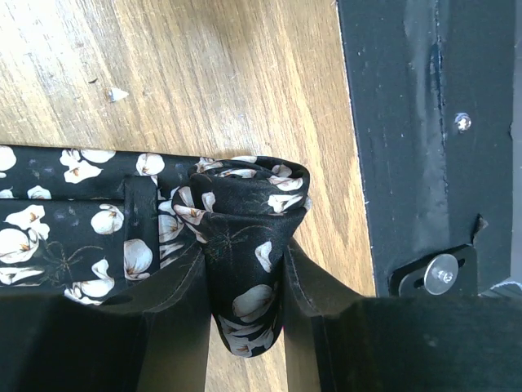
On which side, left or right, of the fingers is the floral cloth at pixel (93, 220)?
left

